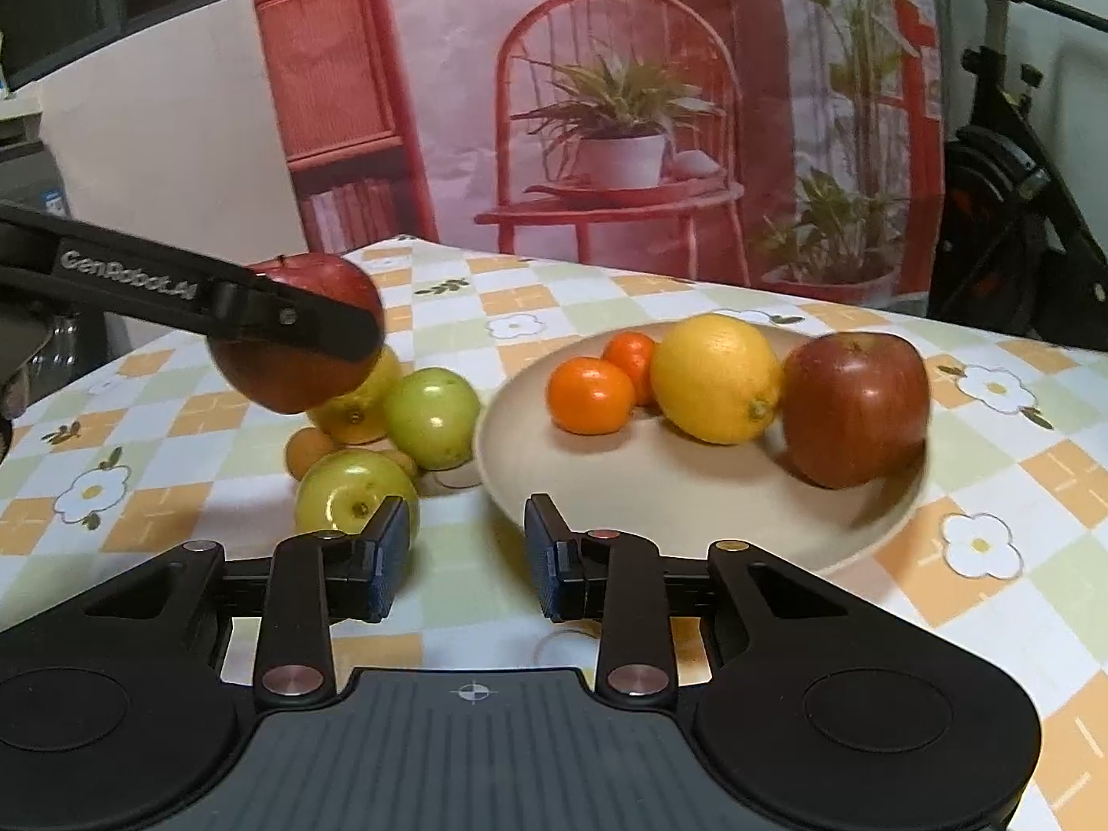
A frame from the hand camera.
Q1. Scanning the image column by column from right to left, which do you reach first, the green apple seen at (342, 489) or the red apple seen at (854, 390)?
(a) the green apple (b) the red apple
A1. b

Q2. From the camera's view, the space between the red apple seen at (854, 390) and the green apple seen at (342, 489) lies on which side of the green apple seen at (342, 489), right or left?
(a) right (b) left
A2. a

